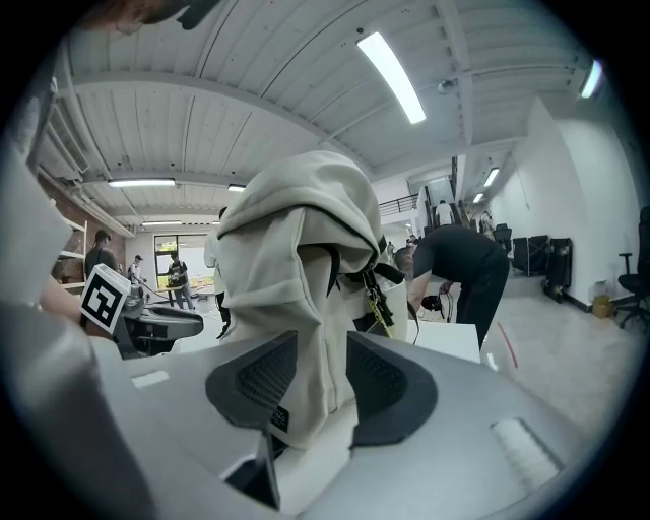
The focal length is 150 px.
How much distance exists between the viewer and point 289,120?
4.790 ft

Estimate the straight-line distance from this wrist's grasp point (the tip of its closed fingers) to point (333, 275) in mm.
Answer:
88

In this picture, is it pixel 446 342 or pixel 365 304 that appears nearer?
pixel 365 304

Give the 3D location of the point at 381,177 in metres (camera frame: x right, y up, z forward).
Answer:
(1.212, 1.716, 2.896)

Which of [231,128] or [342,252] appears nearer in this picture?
[342,252]

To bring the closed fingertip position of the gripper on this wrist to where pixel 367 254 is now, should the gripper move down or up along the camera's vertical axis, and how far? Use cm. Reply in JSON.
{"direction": "up", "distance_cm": 5.8}

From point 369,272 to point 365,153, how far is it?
309.7cm

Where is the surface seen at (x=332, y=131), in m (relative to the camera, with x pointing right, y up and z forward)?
(0.128, 1.897, 1.894)

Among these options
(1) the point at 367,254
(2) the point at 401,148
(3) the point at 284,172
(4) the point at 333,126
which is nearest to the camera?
(3) the point at 284,172

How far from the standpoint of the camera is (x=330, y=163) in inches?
6.92

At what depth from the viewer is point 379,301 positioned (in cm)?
20.9

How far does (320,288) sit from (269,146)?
2691 mm

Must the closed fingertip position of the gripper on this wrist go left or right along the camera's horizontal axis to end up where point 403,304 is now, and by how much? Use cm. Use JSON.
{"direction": "right", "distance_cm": 13.8}

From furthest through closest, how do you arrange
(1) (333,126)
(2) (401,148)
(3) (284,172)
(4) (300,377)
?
(2) (401,148), (1) (333,126), (3) (284,172), (4) (300,377)

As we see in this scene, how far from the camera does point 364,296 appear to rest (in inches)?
8.91

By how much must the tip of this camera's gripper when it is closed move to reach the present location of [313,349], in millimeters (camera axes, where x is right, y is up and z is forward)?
(-4, -37, 30)

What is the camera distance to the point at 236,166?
89.39 inches

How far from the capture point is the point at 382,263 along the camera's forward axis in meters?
0.252

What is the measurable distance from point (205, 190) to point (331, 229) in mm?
4087

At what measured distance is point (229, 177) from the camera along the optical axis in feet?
8.258

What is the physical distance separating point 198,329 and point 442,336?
21.16 inches

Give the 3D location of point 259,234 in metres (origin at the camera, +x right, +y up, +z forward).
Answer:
(-0.080, 0.030, 0.179)

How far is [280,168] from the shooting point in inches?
7.23

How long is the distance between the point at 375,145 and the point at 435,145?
3.793 feet

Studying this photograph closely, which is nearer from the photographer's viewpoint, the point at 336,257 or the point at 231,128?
the point at 336,257

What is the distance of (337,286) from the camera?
0.750 ft
